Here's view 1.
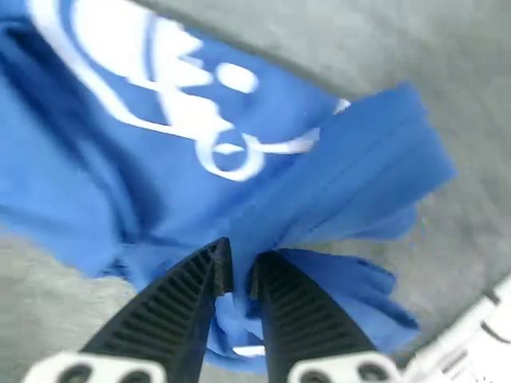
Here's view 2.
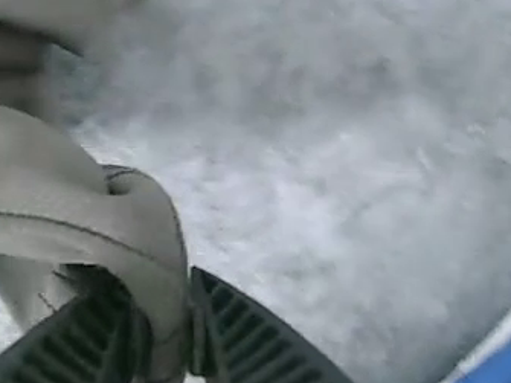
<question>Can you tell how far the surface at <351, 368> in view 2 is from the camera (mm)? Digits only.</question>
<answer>253</answer>
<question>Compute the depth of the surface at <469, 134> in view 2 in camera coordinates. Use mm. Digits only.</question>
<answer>225</answer>
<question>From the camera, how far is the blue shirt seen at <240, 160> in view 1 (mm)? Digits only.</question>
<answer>174</answer>
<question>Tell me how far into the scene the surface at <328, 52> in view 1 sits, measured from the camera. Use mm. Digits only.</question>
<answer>159</answer>
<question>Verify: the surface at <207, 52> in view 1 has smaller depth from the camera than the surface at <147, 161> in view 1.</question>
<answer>yes</answer>
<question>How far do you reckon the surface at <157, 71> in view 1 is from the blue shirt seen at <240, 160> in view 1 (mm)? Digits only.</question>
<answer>53</answer>
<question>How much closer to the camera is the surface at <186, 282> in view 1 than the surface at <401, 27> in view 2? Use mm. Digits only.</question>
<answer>104</answer>
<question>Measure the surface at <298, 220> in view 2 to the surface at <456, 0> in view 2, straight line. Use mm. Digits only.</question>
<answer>84</answer>
